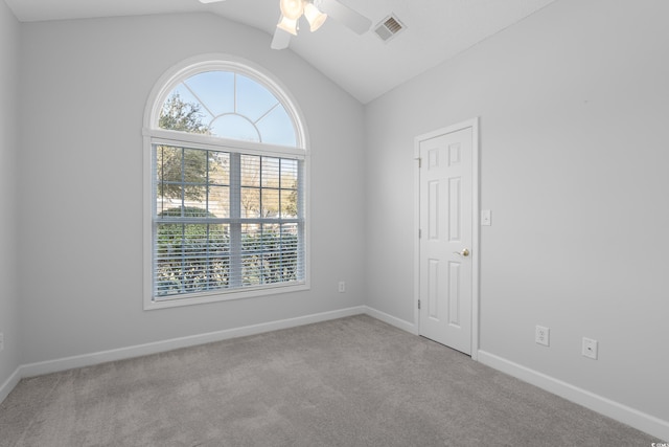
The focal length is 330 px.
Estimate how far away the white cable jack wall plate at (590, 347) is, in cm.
209.4
